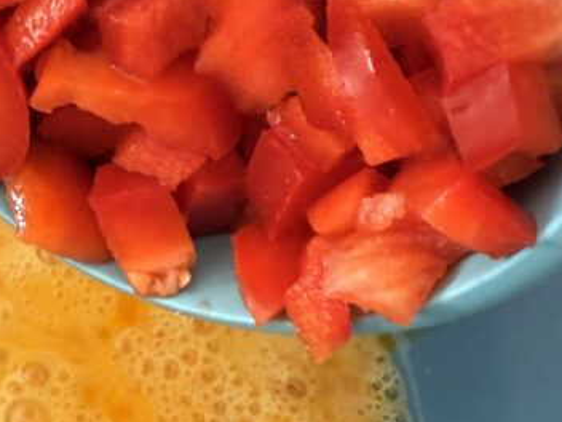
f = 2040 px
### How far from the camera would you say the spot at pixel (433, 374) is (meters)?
Roughly 0.247 m

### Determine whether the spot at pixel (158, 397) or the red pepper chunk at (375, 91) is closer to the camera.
The red pepper chunk at (375, 91)

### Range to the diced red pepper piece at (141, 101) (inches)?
Roughly 7.7 in

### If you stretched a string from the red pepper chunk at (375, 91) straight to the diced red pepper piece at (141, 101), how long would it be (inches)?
Roughly 0.9 in

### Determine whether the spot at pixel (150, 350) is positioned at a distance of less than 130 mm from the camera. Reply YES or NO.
NO

